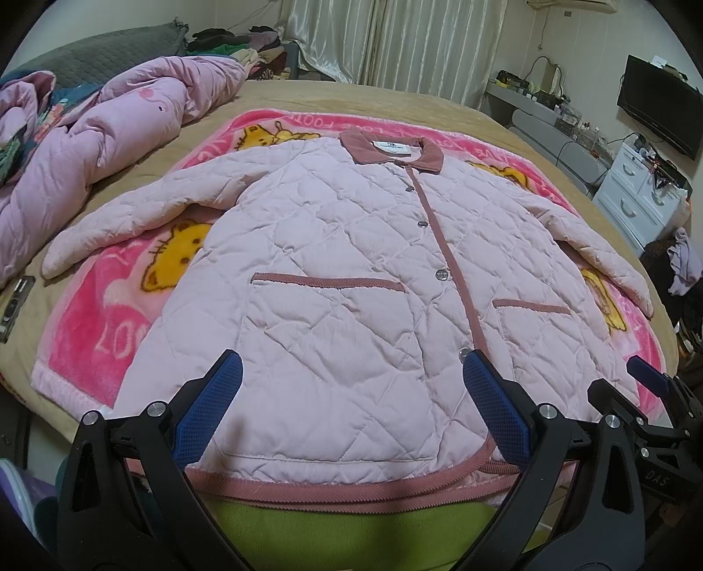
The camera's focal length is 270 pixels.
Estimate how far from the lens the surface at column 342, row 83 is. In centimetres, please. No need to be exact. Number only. 137
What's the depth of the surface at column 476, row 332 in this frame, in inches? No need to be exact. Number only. 9
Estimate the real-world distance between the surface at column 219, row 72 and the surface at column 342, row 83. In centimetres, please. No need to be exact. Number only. 88
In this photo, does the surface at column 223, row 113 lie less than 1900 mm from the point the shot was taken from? yes
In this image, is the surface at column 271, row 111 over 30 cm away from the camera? yes
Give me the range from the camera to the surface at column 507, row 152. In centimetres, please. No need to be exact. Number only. 78
